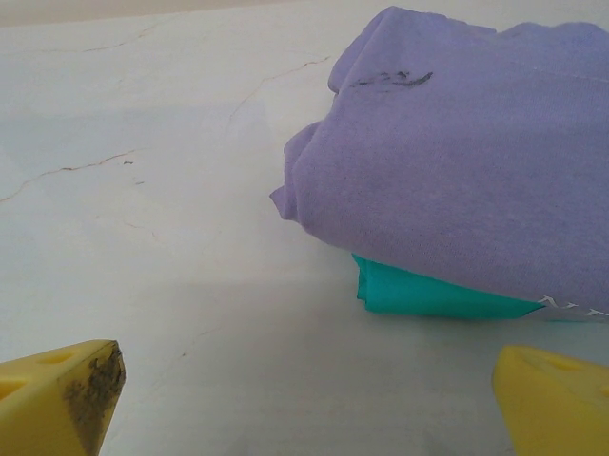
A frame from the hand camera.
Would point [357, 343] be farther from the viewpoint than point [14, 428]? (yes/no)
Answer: Yes.
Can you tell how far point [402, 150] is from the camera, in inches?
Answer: 4.9 inches.
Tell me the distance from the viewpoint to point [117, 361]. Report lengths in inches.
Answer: 3.7 inches.
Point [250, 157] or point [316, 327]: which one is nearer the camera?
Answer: Point [316, 327].
